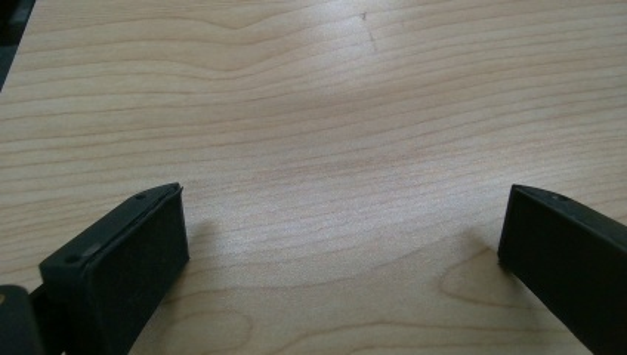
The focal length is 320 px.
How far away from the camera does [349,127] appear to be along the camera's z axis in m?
0.128

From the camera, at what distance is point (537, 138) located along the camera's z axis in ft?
0.413

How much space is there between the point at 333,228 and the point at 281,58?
0.271 ft

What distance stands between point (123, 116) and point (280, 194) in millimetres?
75

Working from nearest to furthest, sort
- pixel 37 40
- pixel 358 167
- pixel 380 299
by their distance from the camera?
pixel 380 299
pixel 358 167
pixel 37 40

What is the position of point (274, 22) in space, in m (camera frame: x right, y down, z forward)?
(-0.019, -0.076, 0.156)

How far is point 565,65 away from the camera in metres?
0.143

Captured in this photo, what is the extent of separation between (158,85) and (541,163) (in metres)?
0.159

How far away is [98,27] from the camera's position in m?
0.156

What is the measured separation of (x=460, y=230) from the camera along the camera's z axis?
110 mm

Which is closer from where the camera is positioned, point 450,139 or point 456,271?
point 456,271

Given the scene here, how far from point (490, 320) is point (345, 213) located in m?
0.055

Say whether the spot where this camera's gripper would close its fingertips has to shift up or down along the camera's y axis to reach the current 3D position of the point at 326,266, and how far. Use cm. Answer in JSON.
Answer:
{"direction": "down", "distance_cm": 2.2}

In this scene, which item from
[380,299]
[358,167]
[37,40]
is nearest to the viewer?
[380,299]

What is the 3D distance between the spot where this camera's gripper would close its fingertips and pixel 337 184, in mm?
7

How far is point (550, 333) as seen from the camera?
9.1 cm

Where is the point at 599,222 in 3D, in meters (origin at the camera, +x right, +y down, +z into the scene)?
(0.060, 0.009, 0.067)

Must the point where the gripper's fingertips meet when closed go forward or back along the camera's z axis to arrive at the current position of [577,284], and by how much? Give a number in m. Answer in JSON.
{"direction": "back", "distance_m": 0.046}

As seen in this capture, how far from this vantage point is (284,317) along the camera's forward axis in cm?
9.8

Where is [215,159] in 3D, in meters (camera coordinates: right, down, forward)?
(-0.038, -0.007, 0.122)

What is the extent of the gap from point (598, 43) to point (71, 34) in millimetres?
249

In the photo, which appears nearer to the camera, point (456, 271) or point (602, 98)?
point (456, 271)

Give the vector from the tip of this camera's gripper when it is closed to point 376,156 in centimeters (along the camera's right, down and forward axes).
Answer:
(1.4, -1.6, 0.9)

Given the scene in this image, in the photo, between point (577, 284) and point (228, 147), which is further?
point (228, 147)

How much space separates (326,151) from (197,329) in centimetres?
7.4

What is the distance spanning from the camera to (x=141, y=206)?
0.239ft

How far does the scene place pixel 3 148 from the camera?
4.94 inches
